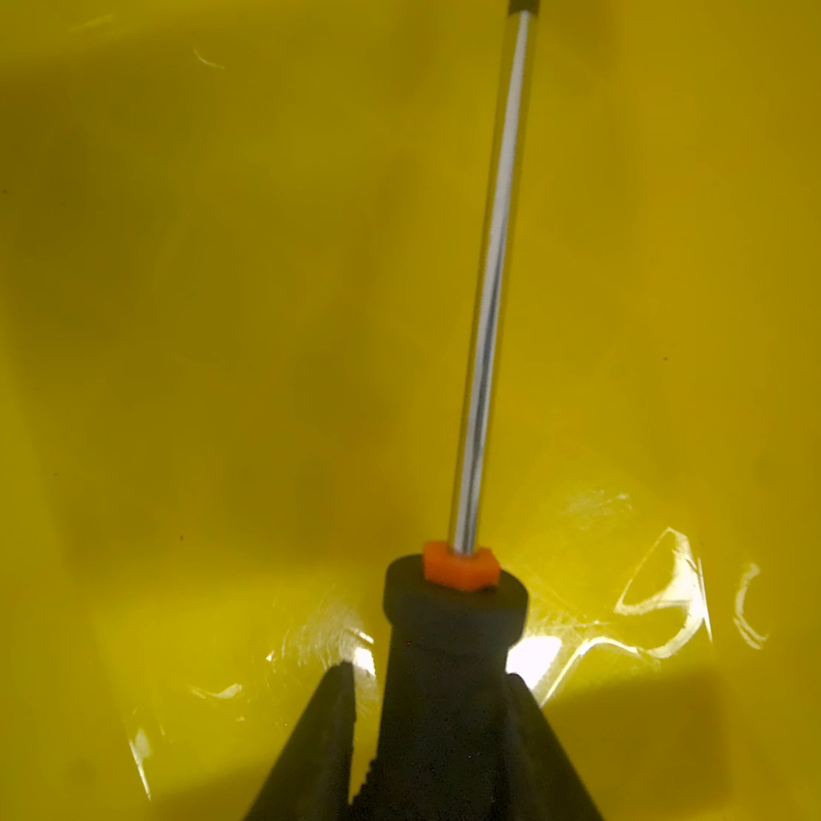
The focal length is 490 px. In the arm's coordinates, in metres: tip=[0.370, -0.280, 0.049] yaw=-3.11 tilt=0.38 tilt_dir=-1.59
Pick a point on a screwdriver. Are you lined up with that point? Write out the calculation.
Screwdriver: at (472, 761)
Where the gripper would land: (419, 676)
Offset right in the picture ≈ 0.007 m
Offset up in the picture ≈ 0.001 m
Picture right, in the arm's axes = (cos(yaw), sin(yaw)) = (cos(-3.11), sin(-3.11)) = (-1.000, -0.032)
Picture up, in the arm's axes = (-sin(yaw), cos(yaw)) = (0.032, -1.000)
Move = offset right × picture right + offset up × picture up = 0.007 × (-1.000, -0.032) + 0.001 × (0.032, -1.000) = (-0.007, -0.001) m
Goal = tip + move = (0.370, -0.280) + (-0.007, -0.001) = (0.363, -0.281) m
Length of the move = √((-0.007)² + (-0.001)²) = 0.007 m
Lined up (within 0.02 m)? 0.007 < 0.02, so yes
